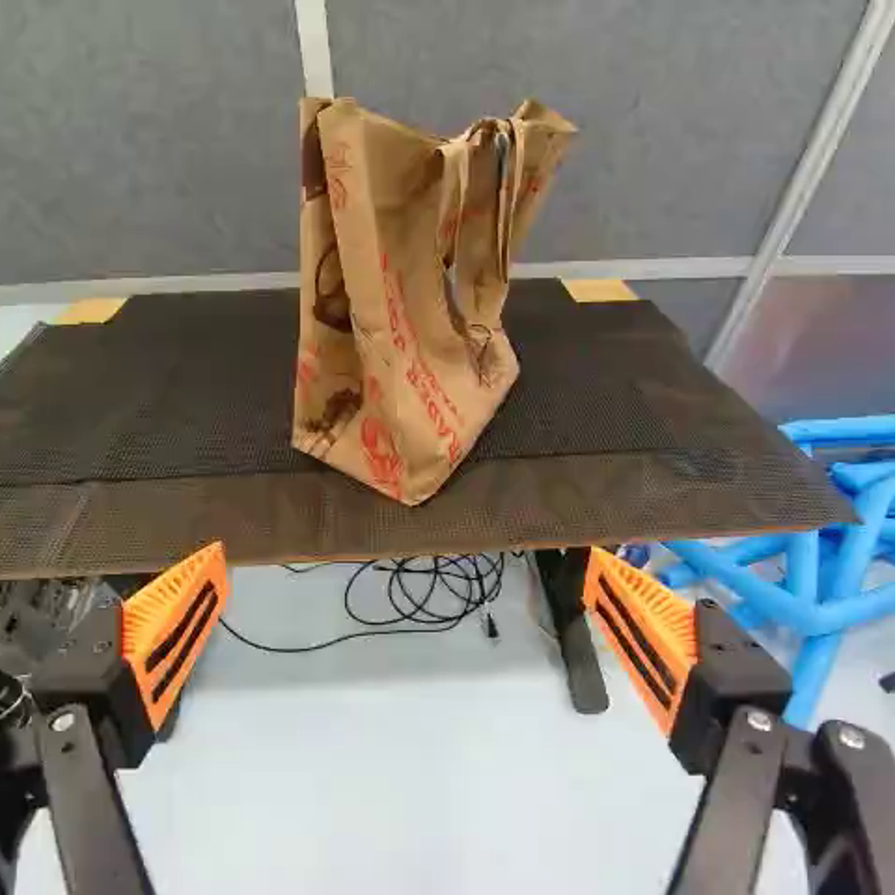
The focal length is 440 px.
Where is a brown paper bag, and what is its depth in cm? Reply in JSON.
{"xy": [413, 219], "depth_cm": 36.1}
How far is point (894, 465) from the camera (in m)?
1.177
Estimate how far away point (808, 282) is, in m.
1.021
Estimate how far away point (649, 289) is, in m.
1.013
